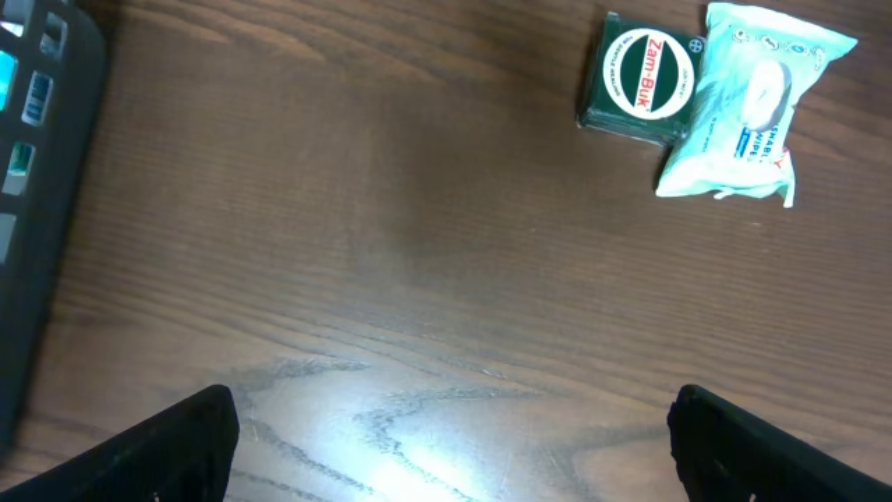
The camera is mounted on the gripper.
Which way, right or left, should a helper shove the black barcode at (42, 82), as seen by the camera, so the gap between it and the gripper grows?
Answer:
Left
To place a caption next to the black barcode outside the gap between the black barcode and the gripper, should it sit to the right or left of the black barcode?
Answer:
Left
